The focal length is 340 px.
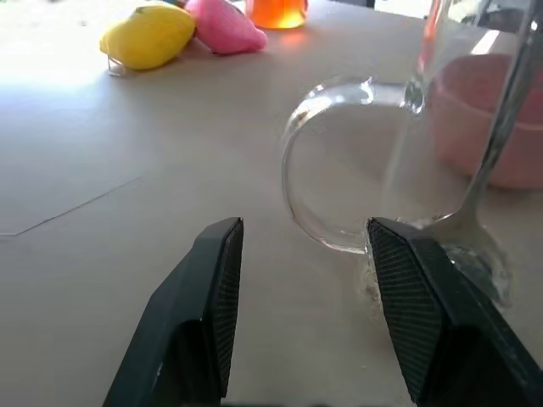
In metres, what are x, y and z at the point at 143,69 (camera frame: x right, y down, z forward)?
(-0.147, -0.155, 0.378)

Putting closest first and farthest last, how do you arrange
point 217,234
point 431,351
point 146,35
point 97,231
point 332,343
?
1. point 431,351
2. point 217,234
3. point 332,343
4. point 97,231
5. point 146,35

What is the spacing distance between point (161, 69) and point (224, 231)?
1.170ft

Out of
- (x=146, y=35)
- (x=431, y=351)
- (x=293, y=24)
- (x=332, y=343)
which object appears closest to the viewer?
(x=431, y=351)

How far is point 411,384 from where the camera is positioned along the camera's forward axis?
7.3 cm

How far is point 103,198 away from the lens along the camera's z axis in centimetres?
20.7

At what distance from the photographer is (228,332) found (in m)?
0.075

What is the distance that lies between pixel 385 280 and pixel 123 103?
30.4 centimetres

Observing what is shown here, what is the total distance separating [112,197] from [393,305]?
183 mm

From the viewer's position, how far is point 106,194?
0.689 feet

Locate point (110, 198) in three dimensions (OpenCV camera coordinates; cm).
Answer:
(-10.1, -0.4, 20.7)

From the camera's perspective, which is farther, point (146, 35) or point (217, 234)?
point (146, 35)

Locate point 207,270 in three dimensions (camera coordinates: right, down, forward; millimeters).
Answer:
(-14, 14, 71)

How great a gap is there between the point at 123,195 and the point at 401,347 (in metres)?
0.185

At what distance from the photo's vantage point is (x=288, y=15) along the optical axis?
1.673 feet

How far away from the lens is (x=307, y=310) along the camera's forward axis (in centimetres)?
13.7

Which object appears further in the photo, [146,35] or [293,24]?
[293,24]

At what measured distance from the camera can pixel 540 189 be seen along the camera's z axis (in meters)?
0.191

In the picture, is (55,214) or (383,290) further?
(55,214)

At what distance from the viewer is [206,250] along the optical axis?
0.078 metres

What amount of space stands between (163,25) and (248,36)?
10.6 centimetres

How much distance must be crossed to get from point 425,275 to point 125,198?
187 millimetres

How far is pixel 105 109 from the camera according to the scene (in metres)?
0.303
